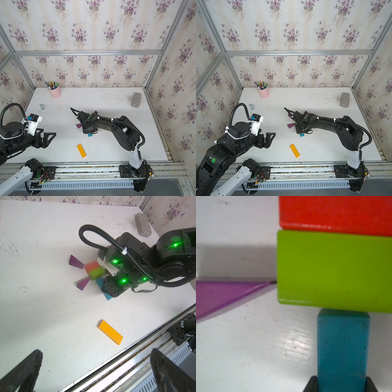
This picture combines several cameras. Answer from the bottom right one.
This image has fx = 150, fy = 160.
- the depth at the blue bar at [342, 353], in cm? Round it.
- It's 7 cm away.
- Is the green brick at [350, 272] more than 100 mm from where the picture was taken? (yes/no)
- No
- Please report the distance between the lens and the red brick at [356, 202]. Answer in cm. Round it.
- 5 cm.
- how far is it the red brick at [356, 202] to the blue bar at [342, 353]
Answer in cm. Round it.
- That's roughly 7 cm.
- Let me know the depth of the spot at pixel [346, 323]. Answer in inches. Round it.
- 3 in, roughly.
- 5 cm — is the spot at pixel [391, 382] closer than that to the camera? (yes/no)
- No
